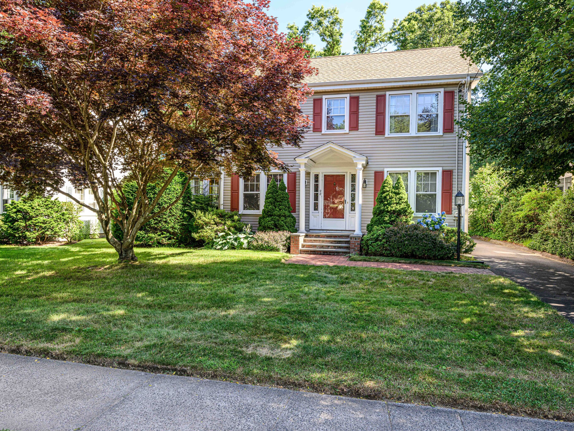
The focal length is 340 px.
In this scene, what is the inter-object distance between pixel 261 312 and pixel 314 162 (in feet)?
27.3

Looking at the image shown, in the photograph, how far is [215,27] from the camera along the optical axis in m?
5.97

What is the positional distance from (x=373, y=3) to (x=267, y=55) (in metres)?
21.9

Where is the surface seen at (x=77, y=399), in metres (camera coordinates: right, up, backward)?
(-1.61, -1.41, -2.65)

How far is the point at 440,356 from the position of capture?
10.8 ft

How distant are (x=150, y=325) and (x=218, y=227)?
7.79 meters

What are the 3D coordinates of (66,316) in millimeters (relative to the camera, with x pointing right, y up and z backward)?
(-2869, -1315, -4488)

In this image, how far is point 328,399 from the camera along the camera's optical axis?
261 centimetres

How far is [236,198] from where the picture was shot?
43.3ft

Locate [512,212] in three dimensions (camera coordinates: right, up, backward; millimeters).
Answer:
(10941, 156, -16050)

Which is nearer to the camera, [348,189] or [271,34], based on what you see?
[271,34]

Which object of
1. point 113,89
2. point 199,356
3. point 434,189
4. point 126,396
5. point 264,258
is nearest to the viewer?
point 126,396

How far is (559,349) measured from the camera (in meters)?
3.53

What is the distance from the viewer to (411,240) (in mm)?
9482

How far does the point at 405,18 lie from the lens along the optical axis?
961 inches

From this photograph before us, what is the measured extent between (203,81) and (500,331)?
5.71 m

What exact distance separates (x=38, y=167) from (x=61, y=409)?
199 inches

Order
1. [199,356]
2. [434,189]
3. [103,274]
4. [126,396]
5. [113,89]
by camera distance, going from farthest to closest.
[434,189], [103,274], [113,89], [199,356], [126,396]

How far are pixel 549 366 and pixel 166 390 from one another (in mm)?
3471

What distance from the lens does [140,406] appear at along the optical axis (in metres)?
2.55

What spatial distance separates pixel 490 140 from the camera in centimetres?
671

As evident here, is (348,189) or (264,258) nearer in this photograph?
(264,258)

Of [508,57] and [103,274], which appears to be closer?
[103,274]
